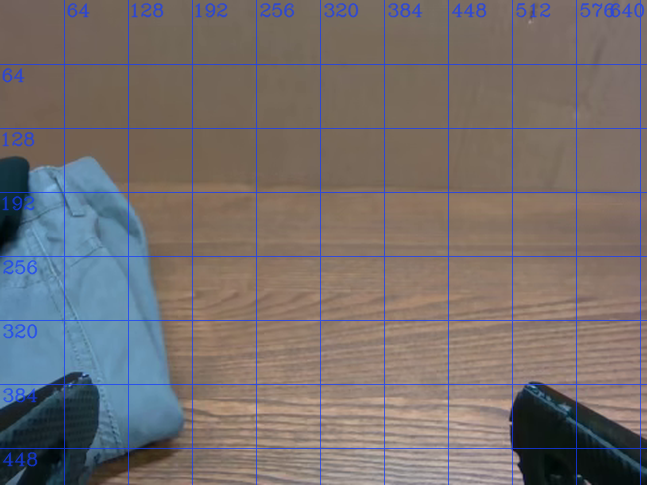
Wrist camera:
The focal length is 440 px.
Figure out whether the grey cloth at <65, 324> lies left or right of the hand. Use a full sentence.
To bring the tool in line with the grey cloth at <65, 324>, nudge it left.

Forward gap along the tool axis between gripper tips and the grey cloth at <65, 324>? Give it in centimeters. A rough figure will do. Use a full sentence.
The along-axis distance from the fingertips to the grey cloth at <65, 324> works out to 14 cm.

